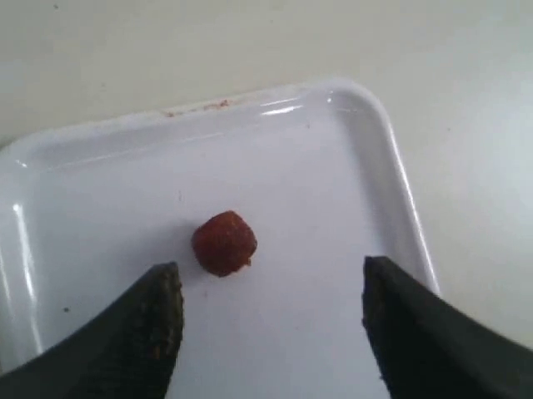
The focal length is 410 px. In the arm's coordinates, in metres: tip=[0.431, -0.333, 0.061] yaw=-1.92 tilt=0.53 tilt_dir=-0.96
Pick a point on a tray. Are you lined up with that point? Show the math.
Tray: at (104, 199)
Going straight down, the gripper lands at: (227, 265)
Error right in the image ≈ -0.050 m
Error up in the image ≈ 0.027 m
Image right, in the arm's axes = (cos(yaw), sin(yaw)) = (cos(-1.92), sin(-1.92)) = (-0.342, -0.940)
Image up, in the arm's axes = (-sin(yaw), cos(yaw)) = (0.940, -0.342)
Move = error right × image right + error up × image up = -0.050 × (-0.342, -0.940) + 0.027 × (0.940, -0.342) = (0.042, 0.038) m
Target = tip + move = (0.431, -0.333) + (0.042, 0.038) = (0.473, -0.295) m
Length of the move = √(0.042² + 0.038²) = 0.057 m
Lined up (within 0.02 m)? 0.057 ≥ 0.02, so no
